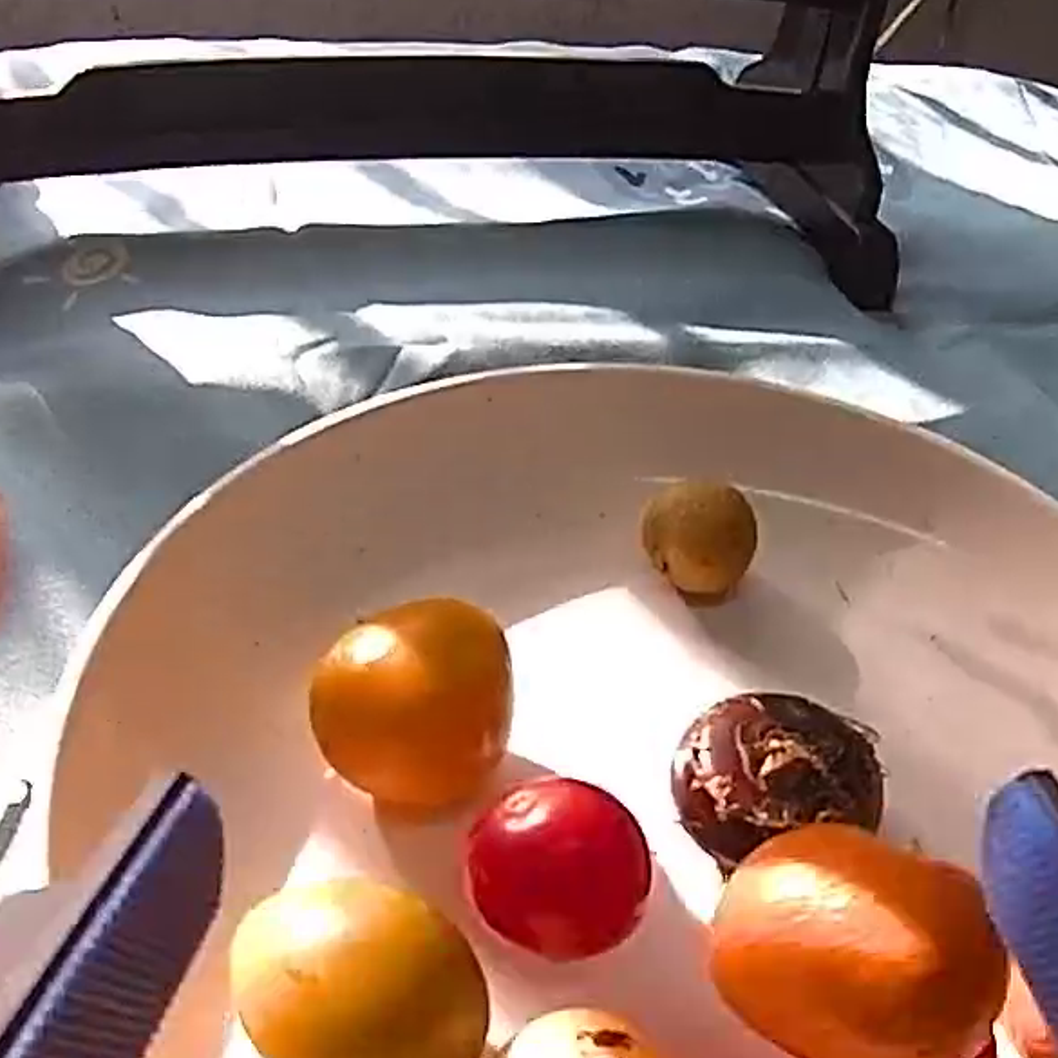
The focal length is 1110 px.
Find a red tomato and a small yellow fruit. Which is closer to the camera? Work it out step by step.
Red tomato: pixel (554, 854), depth ~ 17.4 cm
Small yellow fruit: pixel (693, 529), depth ~ 25.7 cm
Compare the depths: 17.4 < 25.7
Closer: red tomato
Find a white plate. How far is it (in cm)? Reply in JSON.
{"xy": [916, 594], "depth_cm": 27.7}
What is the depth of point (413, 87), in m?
0.383
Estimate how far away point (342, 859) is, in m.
0.196
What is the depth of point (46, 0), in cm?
81.2
